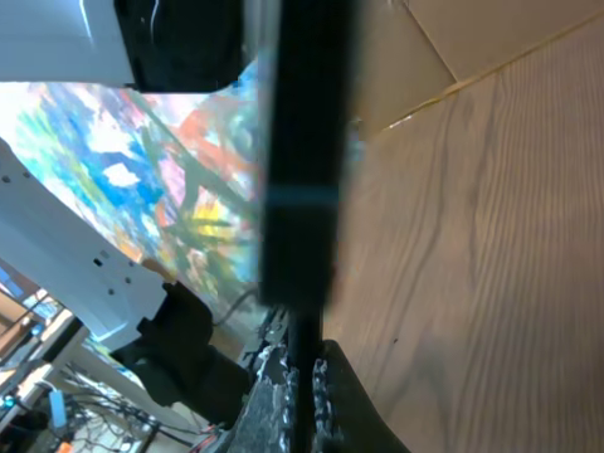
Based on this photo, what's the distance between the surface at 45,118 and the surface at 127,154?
around 0.30 metres
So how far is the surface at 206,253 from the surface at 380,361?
around 1.12 metres
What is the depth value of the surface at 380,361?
around 0.37 metres
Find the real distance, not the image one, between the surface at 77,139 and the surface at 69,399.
around 0.81 metres
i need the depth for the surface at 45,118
around 1.23 metres
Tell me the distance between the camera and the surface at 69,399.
around 1.24 metres
